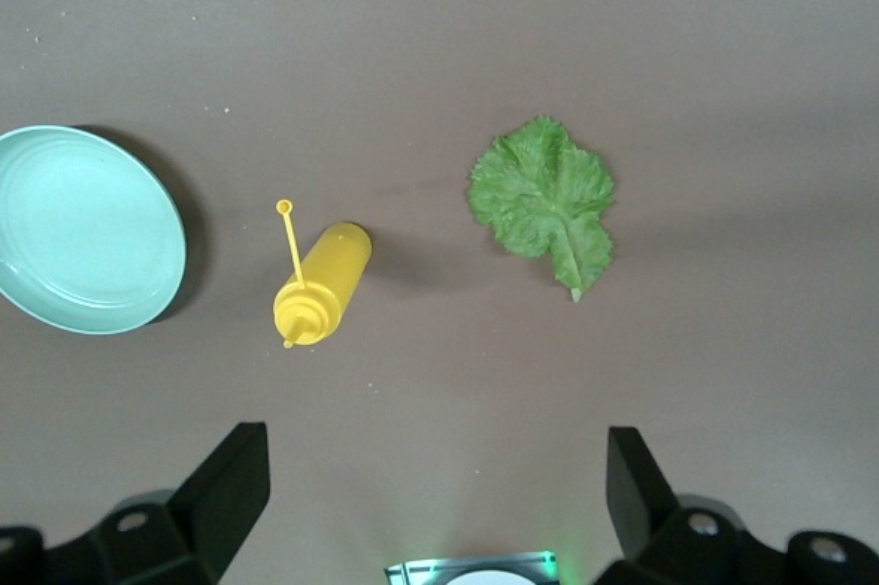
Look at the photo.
**Question:** Would choosing the lettuce leaf be an error if the request was for whichever of the lettuce leaf and the yellow squeeze bottle seen at (314, 300) is further left in the image?
**Answer:** yes

**Question:** After trading the spots of the yellow squeeze bottle seen at (314, 300) and the lettuce leaf, which way would the lettuce leaf have moved in the picture, left or right?
**Answer:** left

**Question:** In standard image coordinates, where y grows downward, which of the lettuce leaf or the yellow squeeze bottle seen at (314, 300) has the smaller y value?
**Answer:** the lettuce leaf

